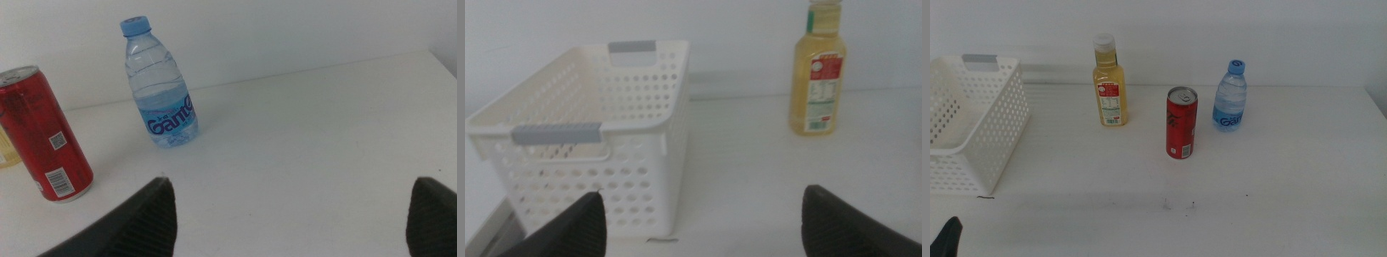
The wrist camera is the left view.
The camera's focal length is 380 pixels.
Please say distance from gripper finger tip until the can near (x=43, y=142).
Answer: 38.0 cm
